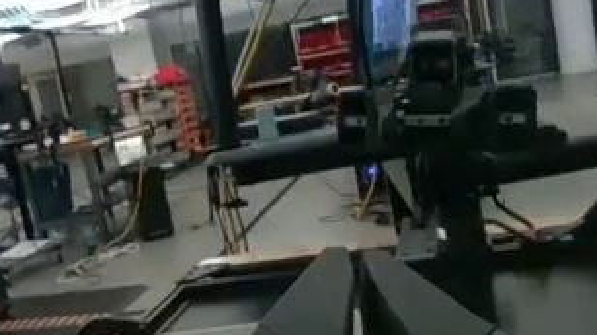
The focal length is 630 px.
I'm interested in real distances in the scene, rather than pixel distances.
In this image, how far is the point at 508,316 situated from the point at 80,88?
13.950 feet

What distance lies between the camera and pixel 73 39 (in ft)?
14.740

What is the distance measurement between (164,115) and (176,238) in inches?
43.03

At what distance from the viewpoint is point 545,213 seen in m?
0.652

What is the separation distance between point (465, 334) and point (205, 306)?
580mm

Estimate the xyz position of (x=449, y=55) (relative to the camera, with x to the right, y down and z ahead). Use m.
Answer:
(0.133, -0.098, 0.554)

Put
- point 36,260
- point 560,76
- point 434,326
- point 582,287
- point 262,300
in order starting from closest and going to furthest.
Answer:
point 434,326 → point 582,287 → point 262,300 → point 36,260 → point 560,76

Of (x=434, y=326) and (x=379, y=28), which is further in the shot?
(x=379, y=28)

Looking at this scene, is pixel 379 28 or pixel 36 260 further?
pixel 36 260

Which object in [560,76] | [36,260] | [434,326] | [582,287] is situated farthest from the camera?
[560,76]

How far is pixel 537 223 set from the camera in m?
0.635

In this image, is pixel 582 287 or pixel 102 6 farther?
pixel 102 6

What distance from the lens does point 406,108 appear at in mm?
589

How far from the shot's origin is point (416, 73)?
58.2cm

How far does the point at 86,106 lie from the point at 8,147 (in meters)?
0.860

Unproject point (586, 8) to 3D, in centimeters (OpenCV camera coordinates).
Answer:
(192.8, -106.5, 420.6)

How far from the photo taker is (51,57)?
14.451 feet

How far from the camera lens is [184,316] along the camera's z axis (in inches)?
24.42

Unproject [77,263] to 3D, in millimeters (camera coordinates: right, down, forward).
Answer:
(-1138, 496, 3244)

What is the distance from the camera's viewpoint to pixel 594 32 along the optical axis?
422.6cm

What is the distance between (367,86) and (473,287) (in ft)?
0.658

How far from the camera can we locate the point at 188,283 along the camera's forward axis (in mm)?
682

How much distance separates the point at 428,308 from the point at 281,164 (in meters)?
0.550
